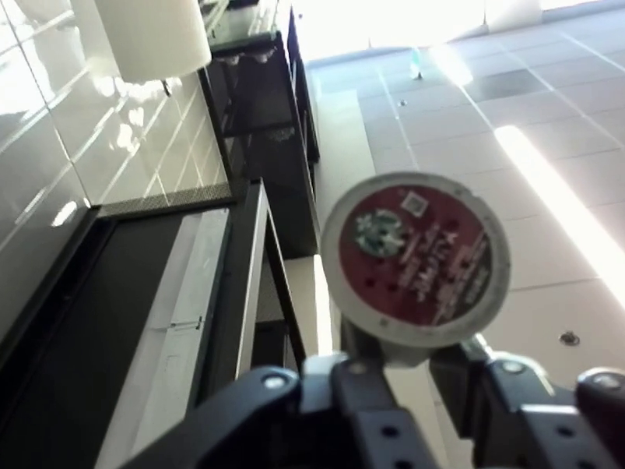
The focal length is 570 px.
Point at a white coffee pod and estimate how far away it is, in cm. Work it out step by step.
Location: (420, 260)
Endpoints: (375, 176), (456, 342)
Span in pixels = √((456 − 375)² + (342 − 176)²) = 185 px
Real span ≈ 4.5 cm
Distance from the camera = focal length × real span ÷ span in pixels = 570 × 4.5 ÷ 185 = 13.9 cm
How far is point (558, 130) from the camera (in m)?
3.07
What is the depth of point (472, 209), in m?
0.14
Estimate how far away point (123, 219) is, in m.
1.01
